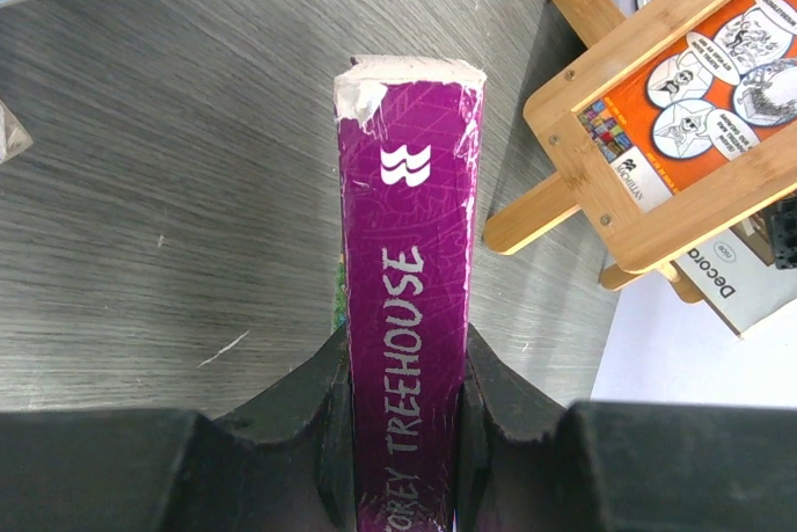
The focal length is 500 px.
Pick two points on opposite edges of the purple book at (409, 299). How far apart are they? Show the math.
Real size ≈ 2.2 cm
Endpoints: (346, 299), (467, 299)
Size in the image = 467 − 346 = 121 px
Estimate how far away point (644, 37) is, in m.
0.32
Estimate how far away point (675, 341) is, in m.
0.74
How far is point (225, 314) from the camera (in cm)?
20.8
